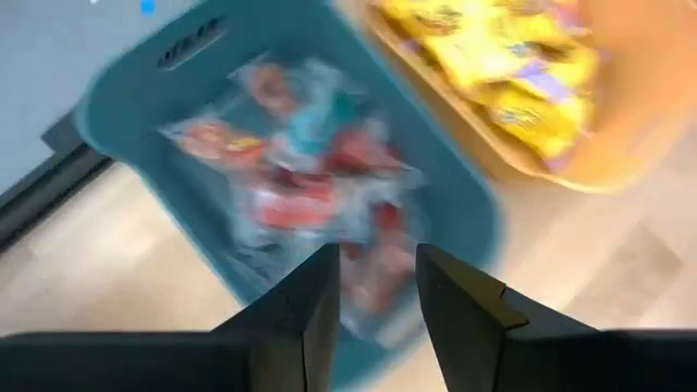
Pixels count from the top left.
wrist frame vert delta from the gripper's centerline to the teal bin at column 163, row 80 (cm; use signs: + is up) ... 5.1
Euclidean distance to the yellow bin at column 647, row 38 from fingertips (cm) ... 25.6
required lateral move for the teal bin at column 163, row 80 ... left
forward reach from fingertips to the teal bin at column 163, row 80 (cm) ... 11.3
